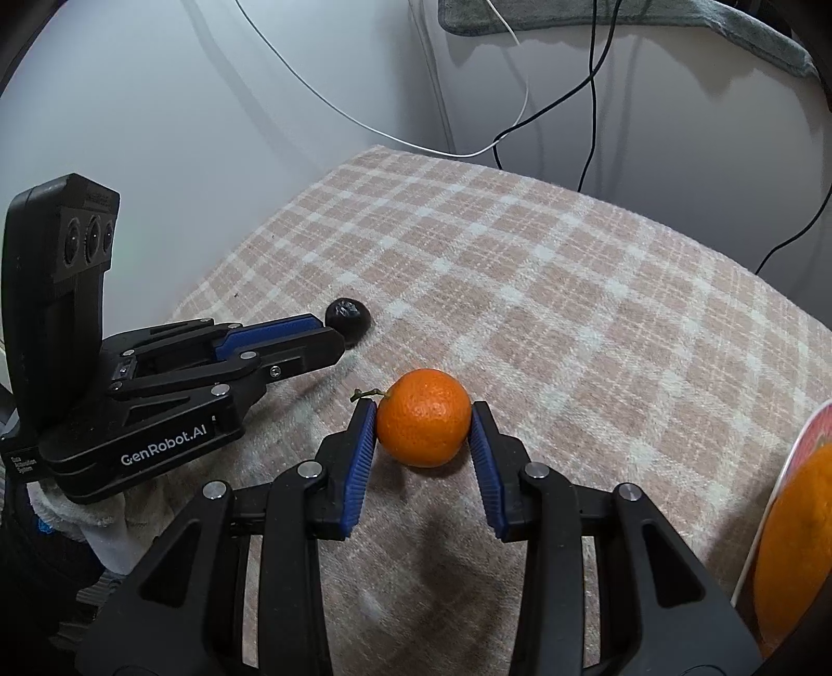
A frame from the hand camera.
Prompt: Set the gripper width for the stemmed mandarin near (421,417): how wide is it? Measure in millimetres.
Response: 33 mm

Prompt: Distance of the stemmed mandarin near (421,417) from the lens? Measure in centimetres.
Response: 10.2 cm

